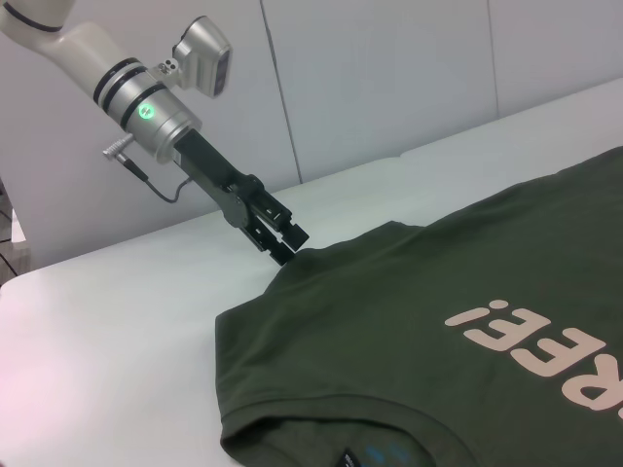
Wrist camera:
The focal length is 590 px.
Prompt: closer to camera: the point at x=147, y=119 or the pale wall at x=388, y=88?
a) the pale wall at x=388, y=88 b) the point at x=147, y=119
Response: b

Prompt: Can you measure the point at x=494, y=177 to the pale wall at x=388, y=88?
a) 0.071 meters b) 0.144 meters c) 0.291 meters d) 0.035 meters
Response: c

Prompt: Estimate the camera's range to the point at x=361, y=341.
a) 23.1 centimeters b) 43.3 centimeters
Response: b

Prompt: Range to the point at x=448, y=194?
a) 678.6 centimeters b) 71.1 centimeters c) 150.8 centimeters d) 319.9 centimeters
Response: b

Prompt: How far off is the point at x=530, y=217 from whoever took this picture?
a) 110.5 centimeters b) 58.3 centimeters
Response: b

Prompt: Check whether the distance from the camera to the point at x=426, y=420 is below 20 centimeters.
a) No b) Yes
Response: a

